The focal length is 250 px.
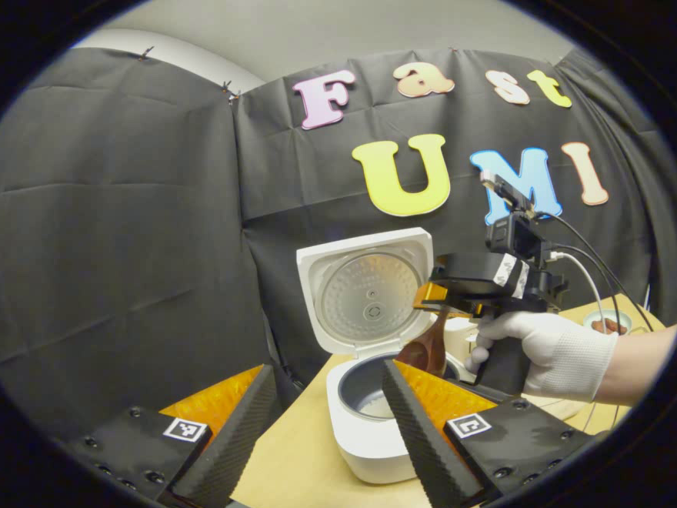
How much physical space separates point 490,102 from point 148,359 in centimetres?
162.6

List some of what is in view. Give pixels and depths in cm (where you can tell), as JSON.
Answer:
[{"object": "pale wooden desk", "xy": [301, 469]}, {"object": "white rice cooker", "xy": [371, 429], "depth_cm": 29.4}]

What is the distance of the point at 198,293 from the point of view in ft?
2.364

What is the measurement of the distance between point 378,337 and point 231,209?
788mm

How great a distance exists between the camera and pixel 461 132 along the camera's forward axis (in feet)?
2.503

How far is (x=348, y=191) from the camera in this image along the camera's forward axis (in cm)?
89.4

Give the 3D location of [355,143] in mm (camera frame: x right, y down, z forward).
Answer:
(70, -493, 877)

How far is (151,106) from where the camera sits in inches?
21.08

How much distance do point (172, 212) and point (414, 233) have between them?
72.7 cm

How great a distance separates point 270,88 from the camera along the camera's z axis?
37.25 inches

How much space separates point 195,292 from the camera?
709mm

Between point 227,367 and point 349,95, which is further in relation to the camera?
point 349,95

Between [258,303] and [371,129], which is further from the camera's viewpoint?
[258,303]

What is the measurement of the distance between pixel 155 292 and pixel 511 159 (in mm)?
1341

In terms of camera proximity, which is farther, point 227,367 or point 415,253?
point 227,367

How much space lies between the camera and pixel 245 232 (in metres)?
0.995

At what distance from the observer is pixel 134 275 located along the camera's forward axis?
51.3 cm

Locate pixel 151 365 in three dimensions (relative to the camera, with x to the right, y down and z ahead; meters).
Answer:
(-0.541, 0.373, 0.492)
